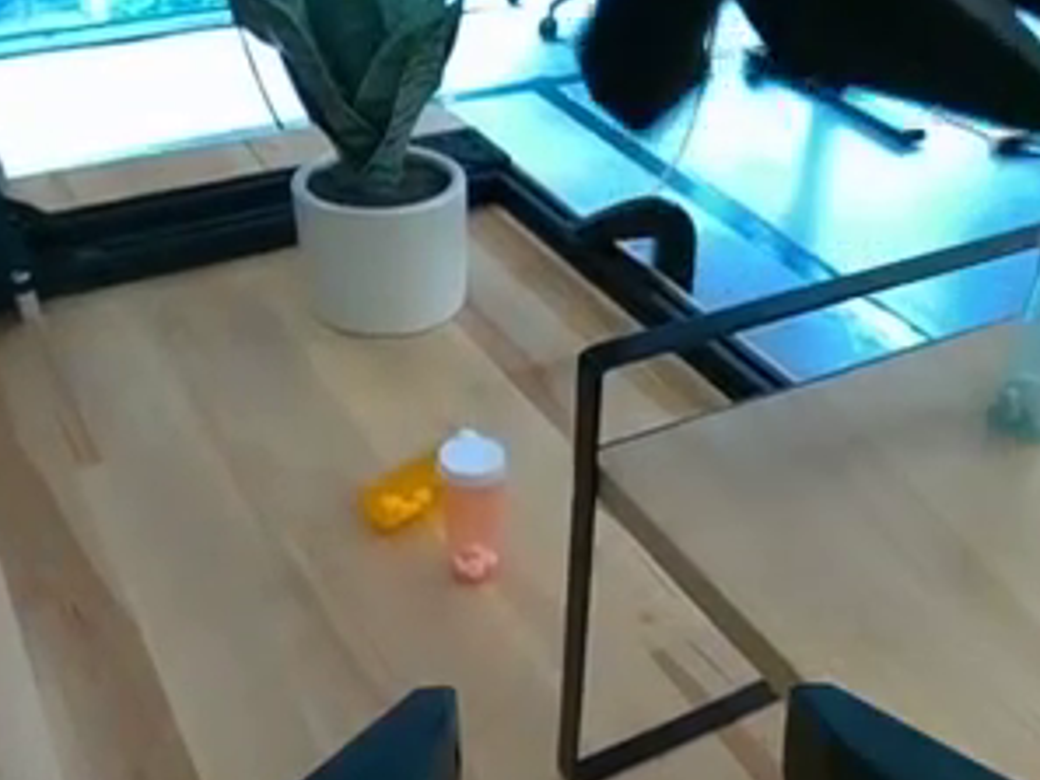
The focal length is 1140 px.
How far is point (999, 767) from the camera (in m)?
0.24
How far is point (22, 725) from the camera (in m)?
0.43
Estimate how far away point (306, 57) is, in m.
0.57
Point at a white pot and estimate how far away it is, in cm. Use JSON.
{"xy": [390, 229], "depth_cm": 60.9}
